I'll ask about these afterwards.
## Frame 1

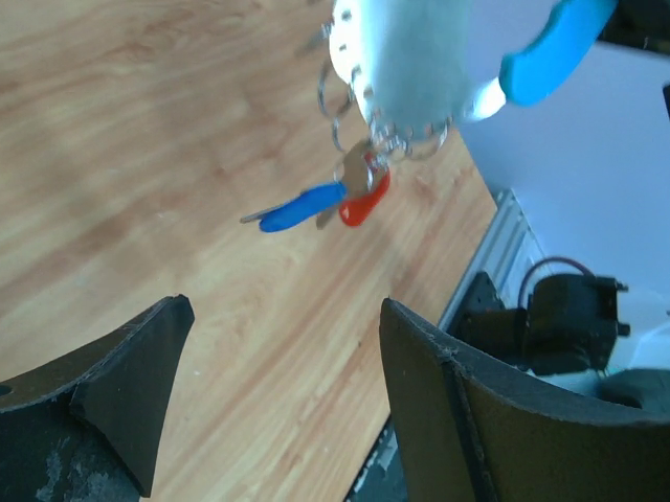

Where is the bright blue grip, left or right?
Right.
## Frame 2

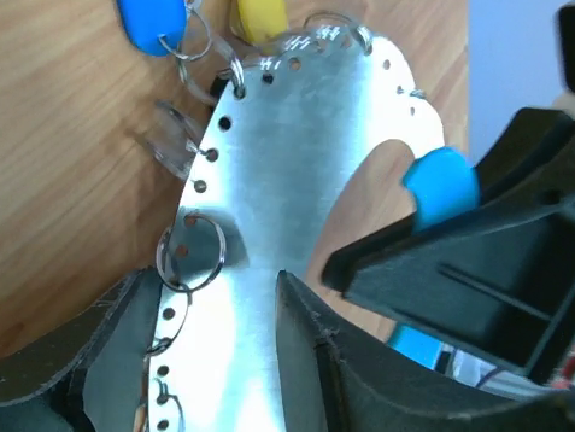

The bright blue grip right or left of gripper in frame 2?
Left.
